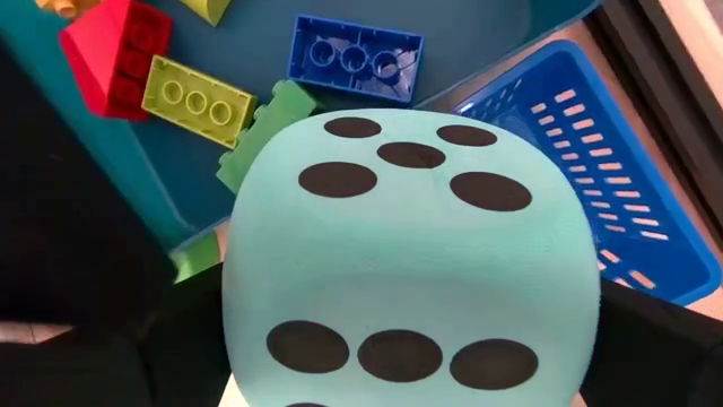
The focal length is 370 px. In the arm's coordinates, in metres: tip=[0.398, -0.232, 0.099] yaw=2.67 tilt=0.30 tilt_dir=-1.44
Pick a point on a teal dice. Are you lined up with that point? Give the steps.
Teal dice: pixel (412, 275)
Going straight down, the gripper lands at: (397, 267)
Offset right in the picture ≈ 0.006 m
Offset up in the picture ≈ 0.010 m (measured in the arm's xy plane; from this camera angle, the point appears below the landing spot)
Picture right, in the arm's axes = (cos(yaw), sin(yaw)) = (cos(2.67), sin(2.67)) = (-0.891, 0.454)
Picture up, in the arm's axes = (-sin(yaw), cos(yaw)) = (-0.454, -0.891)
Move = offset right × picture right + offset up × picture up = 0.006 × (-0.891, 0.454) + 0.010 × (-0.454, -0.891) = (-0.010, -0.006) m
Target = tip + move = (0.398, -0.232) + (-0.010, -0.006) = (0.388, -0.238) m
Distance to move = √((-0.010)² + (-0.006)²) = 0.012 m
Lined up (within 0.02 m)? 0.012 < 0.02, so yes
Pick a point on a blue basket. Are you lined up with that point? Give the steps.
Blue basket: pixel (548, 102)
Going straight down, the gripper lands at: (397, 267)
Offset right in the picture ≈ 0.062 m
Offset up in the picture ≈ 0.059 m
Picture right, in the arm's axes = (cos(yaw), sin(yaw)) = (cos(2.67), sin(2.67)) = (-0.891, 0.454)
Picture up, in the arm's axes = (-sin(yaw), cos(yaw)) = (-0.454, -0.891)
Move = offset right × picture right + offset up × picture up = 0.062 × (-0.891, 0.454) + 0.059 × (-0.454, -0.891) = (-0.082, -0.024) m
Target = tip + move = (0.398, -0.232) + (-0.082, -0.024) = (0.316, -0.256) m
Distance to move = √((-0.082)² + (-0.024)²) = 0.085 m
Lined up (within 0.02 m)? 0.085 ≥ 0.02, so no
